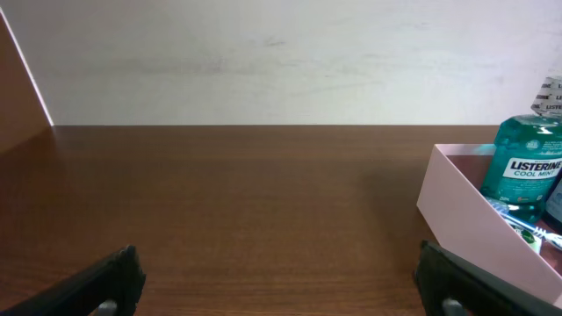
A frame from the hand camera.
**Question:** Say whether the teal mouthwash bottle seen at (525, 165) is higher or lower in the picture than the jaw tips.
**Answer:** Higher.

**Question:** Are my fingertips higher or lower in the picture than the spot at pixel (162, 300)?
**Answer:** Higher.

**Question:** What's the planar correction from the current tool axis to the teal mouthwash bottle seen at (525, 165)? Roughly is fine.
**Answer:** 258 millimetres right, 65 millimetres down.

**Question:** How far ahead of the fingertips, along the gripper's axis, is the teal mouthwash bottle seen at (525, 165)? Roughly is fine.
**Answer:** Approx. 194 millimetres.

